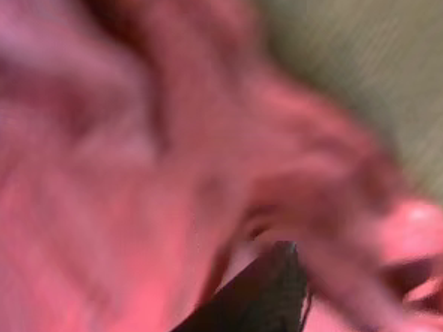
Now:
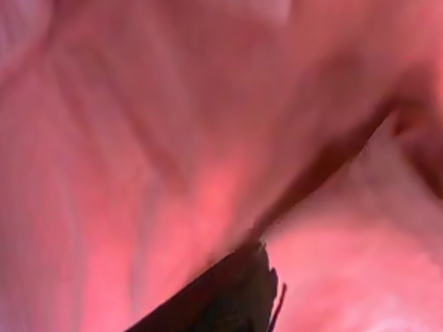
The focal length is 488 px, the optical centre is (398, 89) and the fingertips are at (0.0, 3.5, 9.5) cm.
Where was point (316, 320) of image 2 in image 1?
out of view
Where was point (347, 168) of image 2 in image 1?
[231, 269]
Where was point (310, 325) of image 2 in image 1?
out of view
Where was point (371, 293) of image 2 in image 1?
out of view
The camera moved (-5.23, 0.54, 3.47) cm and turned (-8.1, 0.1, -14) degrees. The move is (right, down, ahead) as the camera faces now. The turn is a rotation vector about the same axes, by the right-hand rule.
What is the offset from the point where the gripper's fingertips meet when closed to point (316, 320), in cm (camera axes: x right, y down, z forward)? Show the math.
In image 1: out of view, so can't triangulate
Estimated depth ≈ 16.5 cm
Right of the camera = (x - centre x) · depth / focal length = (316 - 398) · 16.5 / 488 = -2.8 cm
Down from the camera = (y - centre y) · depth / focal length = (320 - 89) · 16.5 / 488 = 7.8 cm
From the fingertips = (right, down, depth) - fingertips = (-2.8, 7.8, 16.5) - (0.0, 3.5, 9.5) = (-2.8, 4.3, 7.0) cm
Between the fingers? no
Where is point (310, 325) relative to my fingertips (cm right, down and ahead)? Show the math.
In image 1: out of view, so can't triangulate
Estimated depth ≈ 16.6 cm
Right of the camera = (x - centre x) · depth / focal length = (310 - 398) · 16.6 / 488 = -3.0 cm
Down from the camera = (y - centre y) · depth / focal length = (325 - 89) · 16.6 / 488 = 8.0 cm
From the fingertips = (right, down, depth) - fingertips = (-3.0, 8.0, 16.6) - (0.0, 3.5, 9.5) = (-3.0, 4.5, 7.1) cm
Between the fingers? no
